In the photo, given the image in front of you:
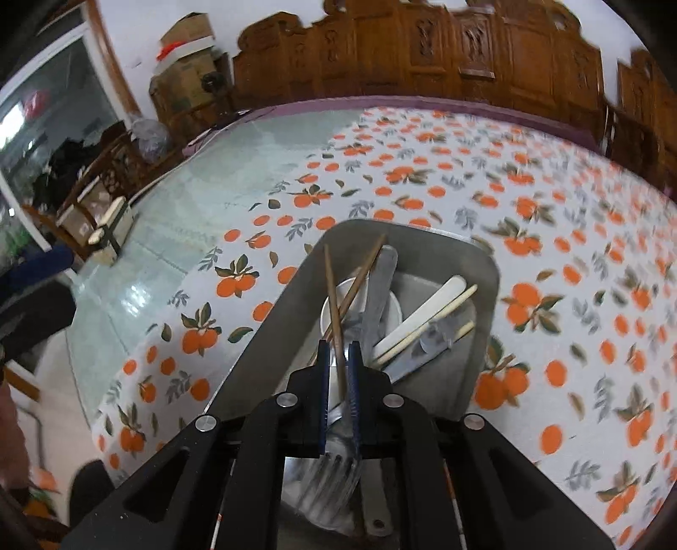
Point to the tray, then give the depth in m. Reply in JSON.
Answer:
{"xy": [262, 339], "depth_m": 0.151}

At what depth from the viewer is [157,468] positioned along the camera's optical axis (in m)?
0.043

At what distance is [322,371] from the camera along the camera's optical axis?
0.097m

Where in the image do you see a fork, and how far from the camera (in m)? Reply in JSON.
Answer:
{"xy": [332, 478], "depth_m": 0.116}

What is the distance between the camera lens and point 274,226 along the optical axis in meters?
0.295

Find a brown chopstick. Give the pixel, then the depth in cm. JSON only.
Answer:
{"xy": [332, 292], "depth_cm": 17.3}

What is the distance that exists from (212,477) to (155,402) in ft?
0.672

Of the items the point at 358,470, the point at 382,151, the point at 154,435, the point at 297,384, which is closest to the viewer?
the point at 297,384

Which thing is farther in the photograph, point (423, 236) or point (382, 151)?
point (382, 151)

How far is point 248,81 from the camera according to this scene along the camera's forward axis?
1.266 m

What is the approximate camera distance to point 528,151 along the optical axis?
0.998 feet

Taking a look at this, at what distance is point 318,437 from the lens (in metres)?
0.068

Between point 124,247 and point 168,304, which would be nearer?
point 168,304

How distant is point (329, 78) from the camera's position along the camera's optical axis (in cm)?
104.5

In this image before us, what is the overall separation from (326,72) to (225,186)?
1.126 metres

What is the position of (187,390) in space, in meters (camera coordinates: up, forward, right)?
(-0.093, 0.190, -0.132)

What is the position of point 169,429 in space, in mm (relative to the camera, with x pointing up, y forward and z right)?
(-127, 168, -148)

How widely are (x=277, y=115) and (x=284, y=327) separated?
1307mm

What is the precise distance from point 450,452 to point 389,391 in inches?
1.30

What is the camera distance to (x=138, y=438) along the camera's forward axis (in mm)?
164
